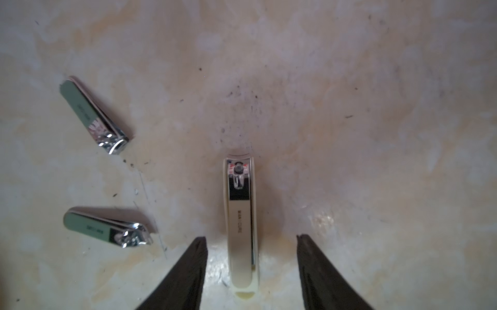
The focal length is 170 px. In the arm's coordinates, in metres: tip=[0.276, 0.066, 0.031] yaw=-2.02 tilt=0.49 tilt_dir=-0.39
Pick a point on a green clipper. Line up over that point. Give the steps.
Green clipper: at (94, 115)
Spot straight below the gripper: (250, 238)
Offset right in the picture: about -0.101 m
Offset up in the picture: about 0.072 m
Picture right, in the arm's axes = (cos(yaw), sin(yaw)) = (cos(-2.02), sin(-2.02)) = (-0.434, -0.901)
Picture up, in the arm's axes = (-sin(yaw), cos(yaw)) = (0.901, -0.434)
Move = offset right * picture right + offset up * picture up = -0.101 * (-0.434, -0.901) + 0.072 * (0.901, -0.434) = (0.109, 0.060) m
Target = tip + move = (0.276, 0.066) + (0.109, 0.060) = (0.385, 0.126) m
Length of the move = sqrt(0.109^2 + 0.060^2) = 0.124 m
Lined up to begin with (within 0.02 m)? 0.124 >= 0.02, so no
